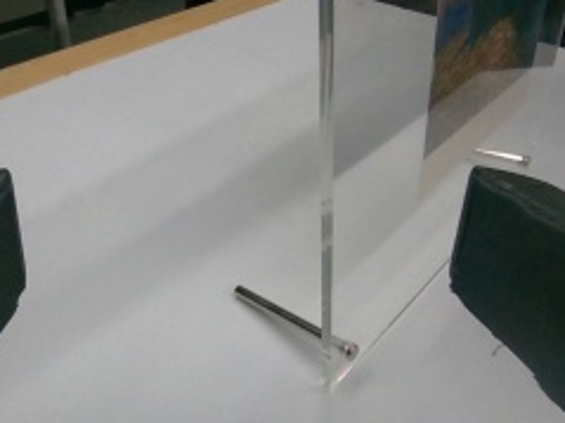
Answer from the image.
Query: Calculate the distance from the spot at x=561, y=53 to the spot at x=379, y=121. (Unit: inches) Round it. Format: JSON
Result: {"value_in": 19}
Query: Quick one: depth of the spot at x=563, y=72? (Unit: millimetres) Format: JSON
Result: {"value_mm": 543}
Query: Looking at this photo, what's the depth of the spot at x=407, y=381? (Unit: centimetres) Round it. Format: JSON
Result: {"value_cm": 25}
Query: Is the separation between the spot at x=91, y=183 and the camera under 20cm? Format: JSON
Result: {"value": false}
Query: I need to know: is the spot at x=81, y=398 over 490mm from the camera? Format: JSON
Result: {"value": false}
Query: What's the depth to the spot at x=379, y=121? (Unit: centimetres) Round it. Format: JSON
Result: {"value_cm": 19}
